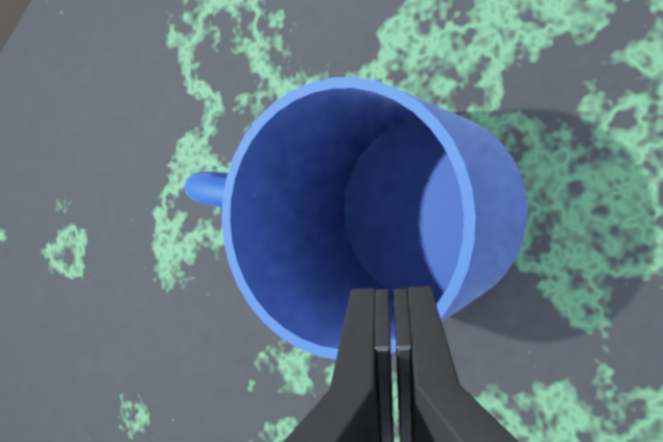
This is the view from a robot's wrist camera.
### What's the straight-line gap from fingertip to the point at (54, 128) (millimetres)? A rough figure will do. Answer in a sentence.
It measures 283 mm.

### depth of the mug
[millimetres] A rough figure will do. Tell me briefly.
243 mm.

### teleop check: sideways distance from claw to the mug (millimetres)? A rough figure will do. Tell me briefly.
Close to 10 mm left.

### From the tips of the fingers, how far is it to the point at (111, 286) (millimetres)? A rough figure will do. Tell me briefly.
Something like 242 mm.

